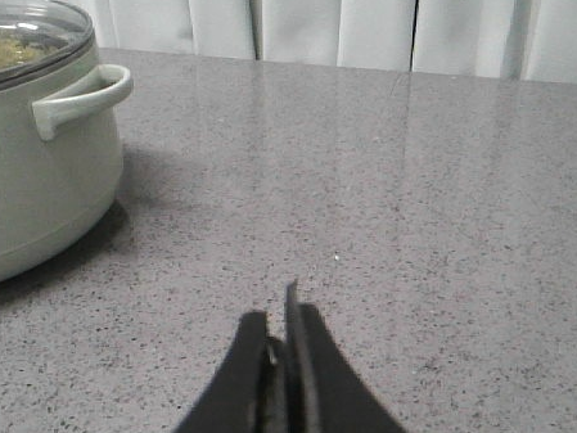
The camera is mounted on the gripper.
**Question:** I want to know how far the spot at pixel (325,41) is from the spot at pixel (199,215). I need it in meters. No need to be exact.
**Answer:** Close to 0.38 m.

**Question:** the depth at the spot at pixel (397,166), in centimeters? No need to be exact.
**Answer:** Estimated at 55 cm.

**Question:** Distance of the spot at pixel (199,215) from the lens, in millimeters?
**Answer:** 484 mm from the camera.

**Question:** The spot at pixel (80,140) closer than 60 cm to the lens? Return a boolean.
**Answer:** true

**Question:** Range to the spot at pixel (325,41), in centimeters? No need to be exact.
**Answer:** I'd say 78 cm.

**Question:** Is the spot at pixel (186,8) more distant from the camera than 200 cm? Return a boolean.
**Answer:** false

